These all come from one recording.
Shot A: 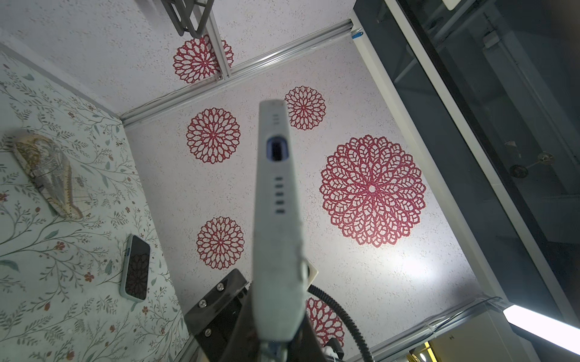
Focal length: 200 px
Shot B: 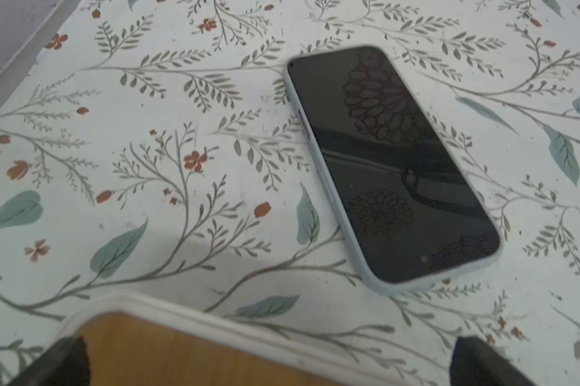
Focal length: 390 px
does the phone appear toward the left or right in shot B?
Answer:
right
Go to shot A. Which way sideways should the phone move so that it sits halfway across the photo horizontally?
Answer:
right
